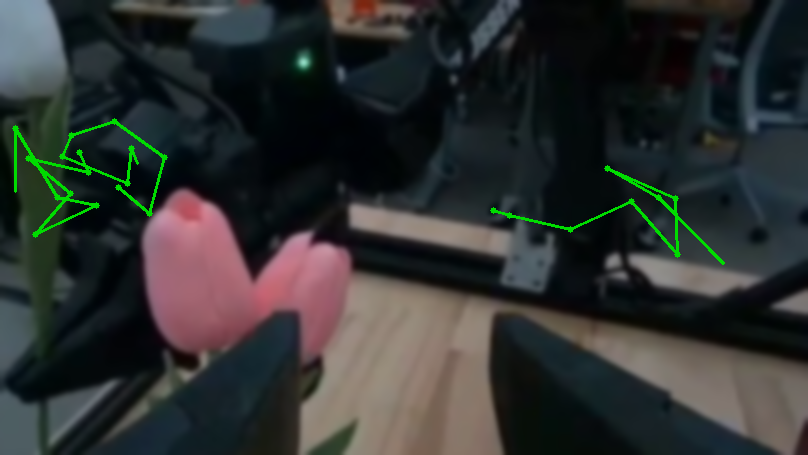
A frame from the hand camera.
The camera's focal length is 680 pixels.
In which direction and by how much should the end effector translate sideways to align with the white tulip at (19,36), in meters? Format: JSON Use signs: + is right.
{"right_m": -0.13}
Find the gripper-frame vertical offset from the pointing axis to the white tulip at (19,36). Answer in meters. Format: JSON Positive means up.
{"up_m": 0.04}
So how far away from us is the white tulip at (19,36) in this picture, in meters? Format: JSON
{"estimate_m": 0.25}
